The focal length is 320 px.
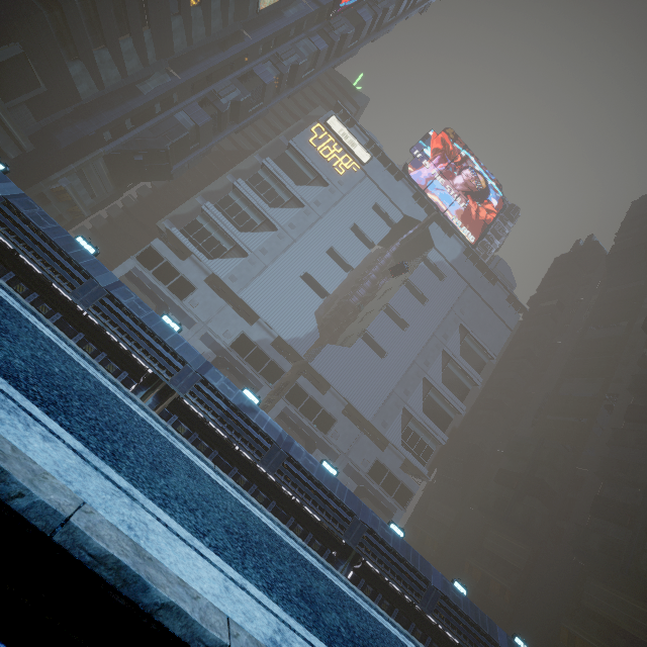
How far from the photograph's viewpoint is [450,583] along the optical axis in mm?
19156

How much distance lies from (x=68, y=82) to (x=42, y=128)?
5.18 meters

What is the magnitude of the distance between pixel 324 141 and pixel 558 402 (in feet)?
179

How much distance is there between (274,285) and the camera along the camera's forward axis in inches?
1784

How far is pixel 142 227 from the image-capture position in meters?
55.8

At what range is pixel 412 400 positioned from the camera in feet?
161

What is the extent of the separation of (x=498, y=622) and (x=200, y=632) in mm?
48343

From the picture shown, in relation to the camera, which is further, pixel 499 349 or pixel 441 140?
pixel 441 140

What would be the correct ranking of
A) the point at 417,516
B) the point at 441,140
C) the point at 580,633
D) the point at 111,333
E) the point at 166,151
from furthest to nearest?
the point at 441,140 > the point at 417,516 > the point at 166,151 > the point at 580,633 > the point at 111,333

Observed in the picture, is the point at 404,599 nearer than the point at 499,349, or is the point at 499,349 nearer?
the point at 404,599

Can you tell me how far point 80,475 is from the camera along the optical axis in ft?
7.81

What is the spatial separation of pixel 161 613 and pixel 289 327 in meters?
43.2

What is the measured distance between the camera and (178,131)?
39.6 m

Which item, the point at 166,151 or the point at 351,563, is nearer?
the point at 351,563

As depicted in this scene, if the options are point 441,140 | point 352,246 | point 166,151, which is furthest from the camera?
point 441,140

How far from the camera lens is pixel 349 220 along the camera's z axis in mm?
51344

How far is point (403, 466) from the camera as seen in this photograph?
50.0 meters

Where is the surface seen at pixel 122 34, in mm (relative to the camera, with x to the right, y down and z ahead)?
(-19947, -28689, 32156)

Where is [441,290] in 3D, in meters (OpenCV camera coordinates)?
(19.94, -5.56, 54.78)

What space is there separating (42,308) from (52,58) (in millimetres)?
28267

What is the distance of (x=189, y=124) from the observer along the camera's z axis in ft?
133

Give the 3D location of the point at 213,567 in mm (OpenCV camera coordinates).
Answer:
(-934, 2080, 2756)

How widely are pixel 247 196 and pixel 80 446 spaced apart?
48.5 meters
